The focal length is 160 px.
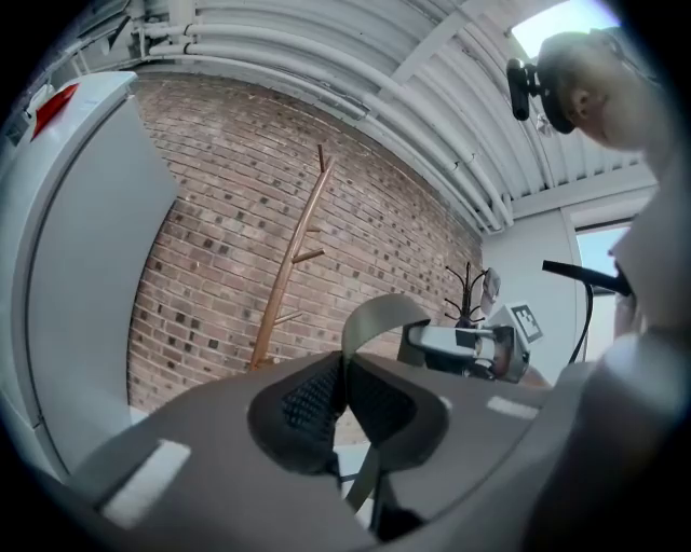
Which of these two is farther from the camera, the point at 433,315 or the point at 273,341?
the point at 433,315

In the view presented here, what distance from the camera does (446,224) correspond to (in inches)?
53.38

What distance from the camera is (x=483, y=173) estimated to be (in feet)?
3.160

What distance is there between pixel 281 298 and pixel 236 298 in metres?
0.385

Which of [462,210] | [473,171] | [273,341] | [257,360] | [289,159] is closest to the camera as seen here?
[257,360]

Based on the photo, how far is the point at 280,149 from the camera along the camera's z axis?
2.481 ft

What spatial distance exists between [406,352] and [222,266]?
2.474 feet

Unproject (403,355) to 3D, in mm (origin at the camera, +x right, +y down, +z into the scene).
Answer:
(70, 96, 175)

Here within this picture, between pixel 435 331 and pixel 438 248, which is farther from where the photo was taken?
pixel 438 248

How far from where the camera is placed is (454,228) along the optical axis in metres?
1.420

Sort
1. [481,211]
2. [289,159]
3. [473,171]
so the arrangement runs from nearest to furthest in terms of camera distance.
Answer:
[289,159] < [473,171] < [481,211]

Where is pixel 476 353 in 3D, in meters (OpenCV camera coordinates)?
(0.142, 0.084, 0.136)

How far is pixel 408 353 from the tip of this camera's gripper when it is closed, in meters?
0.102

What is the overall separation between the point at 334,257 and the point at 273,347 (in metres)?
0.531

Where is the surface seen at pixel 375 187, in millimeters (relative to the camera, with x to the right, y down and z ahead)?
(213, -593, 1012)

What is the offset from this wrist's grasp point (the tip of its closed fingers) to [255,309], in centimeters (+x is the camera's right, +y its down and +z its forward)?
(-39.8, 10.4, 54.9)

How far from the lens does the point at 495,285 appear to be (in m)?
0.755

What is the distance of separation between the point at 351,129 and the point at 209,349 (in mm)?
1626

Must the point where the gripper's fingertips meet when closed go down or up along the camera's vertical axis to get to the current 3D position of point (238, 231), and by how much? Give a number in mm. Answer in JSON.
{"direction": "up", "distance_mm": 251}

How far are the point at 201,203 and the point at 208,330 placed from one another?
1.907ft

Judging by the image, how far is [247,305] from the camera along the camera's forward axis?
647 millimetres

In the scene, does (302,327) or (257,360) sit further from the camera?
(302,327)

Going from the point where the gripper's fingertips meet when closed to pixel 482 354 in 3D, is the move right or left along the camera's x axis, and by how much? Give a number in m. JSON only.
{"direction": "right", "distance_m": 0.143}

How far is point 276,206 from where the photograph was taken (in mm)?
734

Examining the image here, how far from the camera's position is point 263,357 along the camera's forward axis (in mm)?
366

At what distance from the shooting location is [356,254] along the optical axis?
89.9 centimetres

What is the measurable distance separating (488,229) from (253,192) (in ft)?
7.595
